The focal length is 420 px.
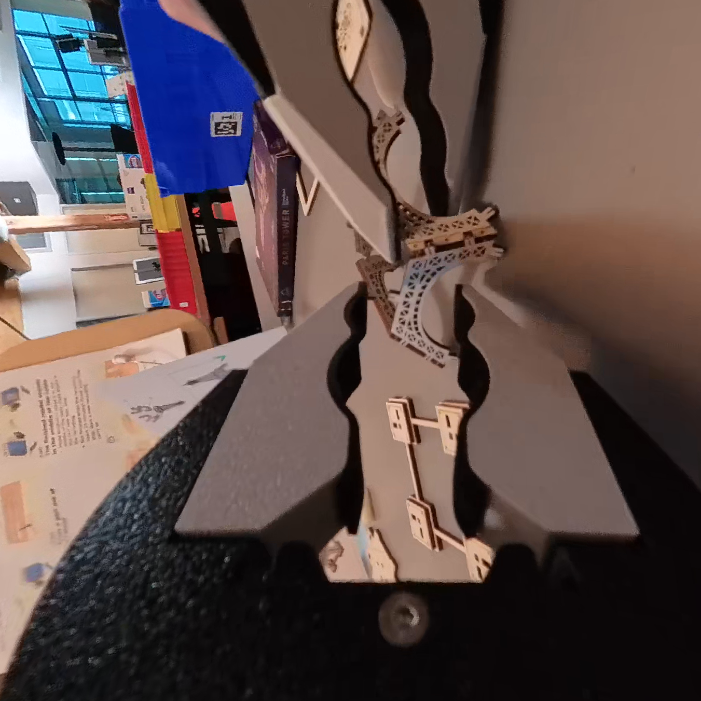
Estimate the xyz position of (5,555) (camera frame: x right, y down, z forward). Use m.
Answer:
(-0.332, 0.199, 0.478)

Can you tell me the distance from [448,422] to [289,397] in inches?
4.32

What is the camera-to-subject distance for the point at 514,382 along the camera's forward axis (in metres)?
0.09

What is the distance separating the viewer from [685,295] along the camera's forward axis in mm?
84

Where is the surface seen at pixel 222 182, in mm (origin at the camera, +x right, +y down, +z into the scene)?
(-157, -218, 552)

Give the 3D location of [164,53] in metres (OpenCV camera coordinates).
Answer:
(-0.138, -0.229, 0.332)

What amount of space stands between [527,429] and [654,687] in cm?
4.1

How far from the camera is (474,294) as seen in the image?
0.394ft

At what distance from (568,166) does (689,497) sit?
8.6 centimetres

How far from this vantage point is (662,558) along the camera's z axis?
0.06 metres

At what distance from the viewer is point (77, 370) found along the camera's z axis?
0.47 metres

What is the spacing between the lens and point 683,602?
51 mm

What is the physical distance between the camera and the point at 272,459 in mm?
78

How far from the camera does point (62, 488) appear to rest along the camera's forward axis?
47.0 centimetres

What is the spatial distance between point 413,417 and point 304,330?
0.13 metres

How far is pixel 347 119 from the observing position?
117 mm

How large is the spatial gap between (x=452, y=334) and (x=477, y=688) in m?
0.14

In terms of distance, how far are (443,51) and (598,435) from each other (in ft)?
0.37
